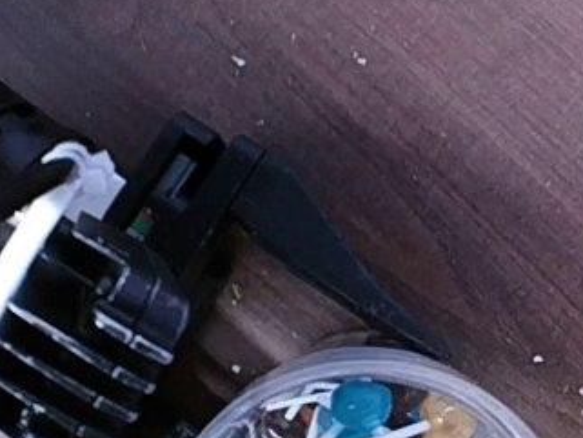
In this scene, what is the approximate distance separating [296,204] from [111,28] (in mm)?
139

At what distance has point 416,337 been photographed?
0.565 ft

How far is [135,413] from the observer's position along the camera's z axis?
83mm

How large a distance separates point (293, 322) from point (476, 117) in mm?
102

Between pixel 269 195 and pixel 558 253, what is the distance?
117 millimetres

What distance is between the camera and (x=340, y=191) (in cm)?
22.4

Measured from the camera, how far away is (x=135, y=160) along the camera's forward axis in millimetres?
235

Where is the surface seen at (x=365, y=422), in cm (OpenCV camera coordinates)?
(1.6, 4.7, 13.5)

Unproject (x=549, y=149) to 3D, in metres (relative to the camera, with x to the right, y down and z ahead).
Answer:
(0.097, -0.026, 0.218)

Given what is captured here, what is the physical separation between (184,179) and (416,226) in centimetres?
9.3

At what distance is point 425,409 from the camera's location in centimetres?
13.5

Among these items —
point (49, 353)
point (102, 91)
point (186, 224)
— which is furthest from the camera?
point (102, 91)

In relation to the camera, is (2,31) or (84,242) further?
(2,31)

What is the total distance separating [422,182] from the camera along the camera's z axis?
8.73 inches

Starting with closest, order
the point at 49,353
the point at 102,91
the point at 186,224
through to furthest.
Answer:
the point at 49,353 → the point at 186,224 → the point at 102,91

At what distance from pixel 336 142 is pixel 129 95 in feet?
0.28

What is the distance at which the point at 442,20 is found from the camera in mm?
231

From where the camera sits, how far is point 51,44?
24.9 centimetres

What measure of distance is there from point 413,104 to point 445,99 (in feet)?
0.04

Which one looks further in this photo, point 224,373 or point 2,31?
point 2,31

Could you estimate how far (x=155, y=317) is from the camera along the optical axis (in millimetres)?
85

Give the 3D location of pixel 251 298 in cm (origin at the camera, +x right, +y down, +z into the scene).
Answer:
(-1.5, 2.9, 22.1)

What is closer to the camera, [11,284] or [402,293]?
[11,284]
